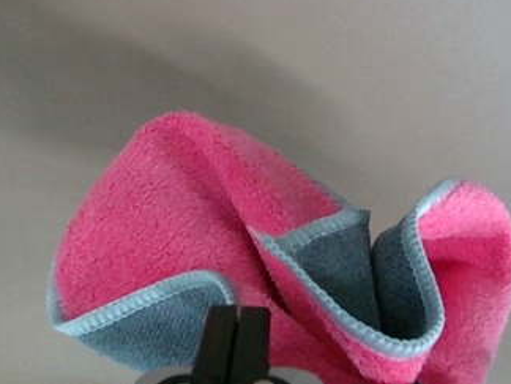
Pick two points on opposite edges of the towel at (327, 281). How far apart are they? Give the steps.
Actual size: about 14.8 cm
Edges: (73, 218), (504, 325)
Apparent size = sqrt((504 - 73)^2 + (325 - 218)^2) = 444 px
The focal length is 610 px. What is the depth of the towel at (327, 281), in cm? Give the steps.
Distance from the camera = focal length * actual size / apparent size = 610 * 14.8 / 444 = 20.3 cm
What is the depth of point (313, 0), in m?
0.41
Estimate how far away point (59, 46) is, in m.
0.35
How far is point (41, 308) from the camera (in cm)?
47.8
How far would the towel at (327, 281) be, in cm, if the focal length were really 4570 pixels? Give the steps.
Distance from the camera = focal length * actual size / apparent size = 4570 * 14.8 / 444 = 152.3 cm
